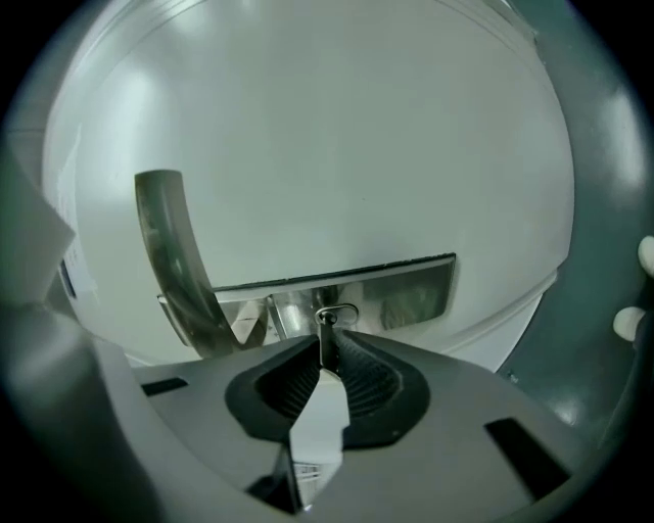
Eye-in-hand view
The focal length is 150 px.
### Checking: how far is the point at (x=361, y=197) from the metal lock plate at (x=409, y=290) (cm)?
Close to 10.4 cm.

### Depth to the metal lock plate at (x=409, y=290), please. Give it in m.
About 0.148 m from the camera.

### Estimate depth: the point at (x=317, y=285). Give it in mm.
The depth is 134 mm.

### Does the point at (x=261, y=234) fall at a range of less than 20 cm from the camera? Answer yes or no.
yes

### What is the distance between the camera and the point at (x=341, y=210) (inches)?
I'd estimate 4.9 in.

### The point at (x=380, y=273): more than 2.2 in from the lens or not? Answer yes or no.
yes

